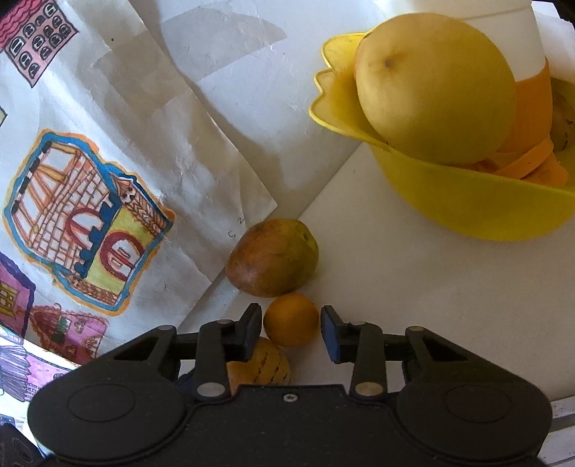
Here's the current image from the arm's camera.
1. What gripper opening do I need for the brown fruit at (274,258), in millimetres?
It measures about 50 millimetres.
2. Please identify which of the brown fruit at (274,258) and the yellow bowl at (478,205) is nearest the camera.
The yellow bowl, it seems.
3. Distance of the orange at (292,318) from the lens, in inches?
Approximately 6.1 inches.
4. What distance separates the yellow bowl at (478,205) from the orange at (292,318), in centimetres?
About 11.6 centimetres apart.
